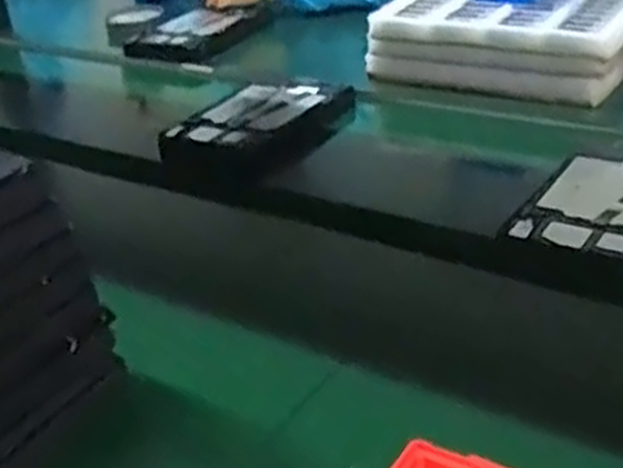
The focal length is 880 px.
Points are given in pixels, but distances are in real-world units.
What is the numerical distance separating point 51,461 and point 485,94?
0.804 m

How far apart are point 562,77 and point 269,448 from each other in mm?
700

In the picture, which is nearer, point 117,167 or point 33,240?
point 33,240

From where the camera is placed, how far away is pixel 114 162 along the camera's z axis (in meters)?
1.161

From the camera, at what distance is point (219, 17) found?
154.4 cm

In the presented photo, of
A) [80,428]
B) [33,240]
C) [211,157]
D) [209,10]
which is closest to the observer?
[33,240]

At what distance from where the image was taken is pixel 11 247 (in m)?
0.572

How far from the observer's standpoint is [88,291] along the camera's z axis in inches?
25.06

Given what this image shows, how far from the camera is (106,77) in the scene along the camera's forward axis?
2305 mm

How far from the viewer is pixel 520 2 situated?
1222 mm

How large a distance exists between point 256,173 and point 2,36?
2.622ft

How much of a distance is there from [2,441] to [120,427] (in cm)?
8.7

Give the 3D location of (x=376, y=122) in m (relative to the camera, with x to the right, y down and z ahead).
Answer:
(0.099, -0.171, 1.351)

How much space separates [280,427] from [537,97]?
0.672 meters

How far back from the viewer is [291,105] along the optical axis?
1164 mm

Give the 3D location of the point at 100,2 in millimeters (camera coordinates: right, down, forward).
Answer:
(-512, -563, 2141)

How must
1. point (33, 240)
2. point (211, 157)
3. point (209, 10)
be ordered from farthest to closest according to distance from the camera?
point (209, 10) > point (211, 157) > point (33, 240)

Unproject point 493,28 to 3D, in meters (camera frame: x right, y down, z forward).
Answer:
(0.240, -0.271, 1.166)

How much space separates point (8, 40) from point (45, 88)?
583mm

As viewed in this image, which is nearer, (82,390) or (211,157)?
(82,390)

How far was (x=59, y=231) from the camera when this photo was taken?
1.955ft

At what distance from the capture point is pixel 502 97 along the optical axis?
1200 millimetres
